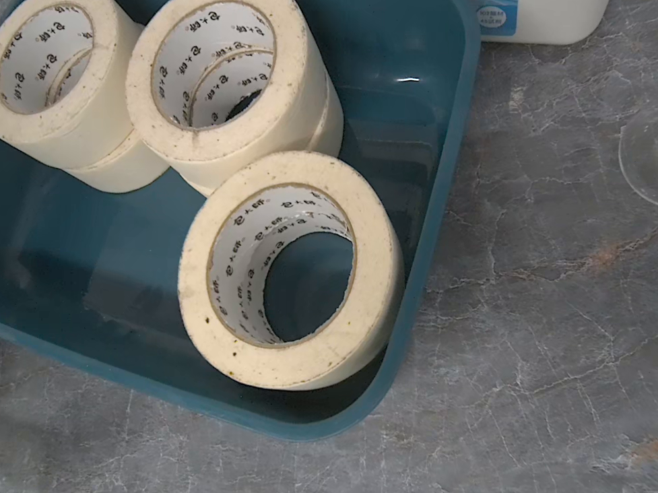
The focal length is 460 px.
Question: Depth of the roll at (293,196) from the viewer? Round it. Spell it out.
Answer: Twenty-five centimetres

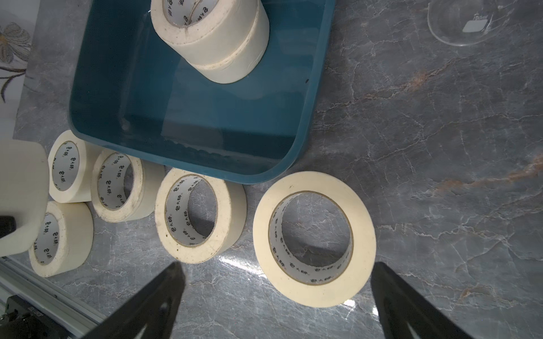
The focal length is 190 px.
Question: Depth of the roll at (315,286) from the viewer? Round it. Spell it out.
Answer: Seventeen centimetres

